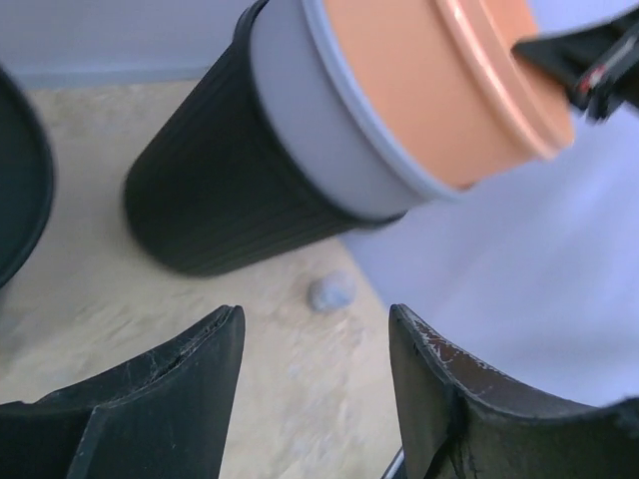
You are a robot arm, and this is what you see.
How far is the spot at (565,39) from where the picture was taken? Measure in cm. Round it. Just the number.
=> 38
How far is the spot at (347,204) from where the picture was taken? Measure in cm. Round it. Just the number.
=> 35
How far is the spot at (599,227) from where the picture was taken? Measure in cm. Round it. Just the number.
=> 59
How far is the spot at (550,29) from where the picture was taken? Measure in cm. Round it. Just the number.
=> 54
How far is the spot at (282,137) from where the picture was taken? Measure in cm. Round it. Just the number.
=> 33
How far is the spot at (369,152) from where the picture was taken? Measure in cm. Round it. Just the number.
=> 30
